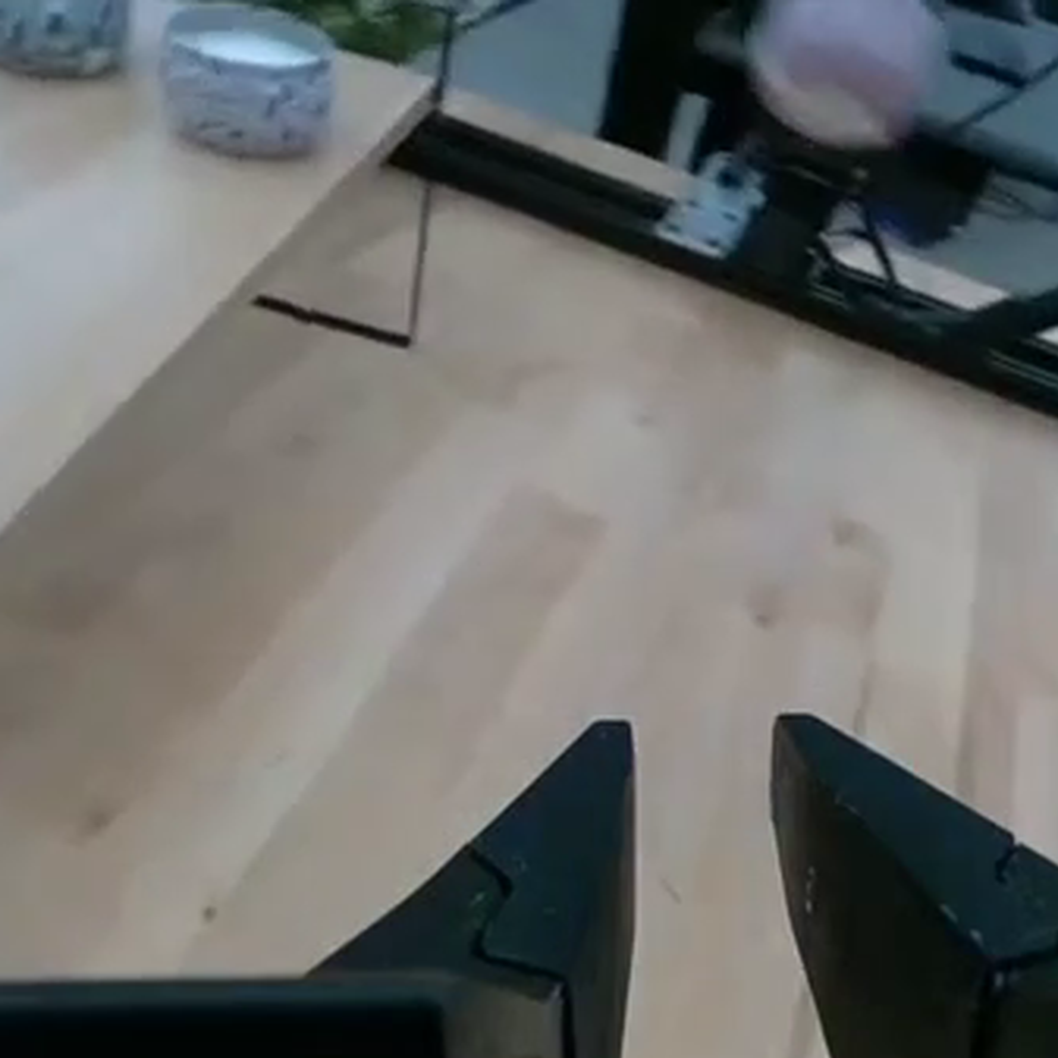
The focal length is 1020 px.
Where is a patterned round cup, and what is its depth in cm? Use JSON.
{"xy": [249, 61], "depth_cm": 35.2}
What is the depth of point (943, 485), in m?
0.599
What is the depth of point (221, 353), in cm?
53.2
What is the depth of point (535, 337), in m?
0.613
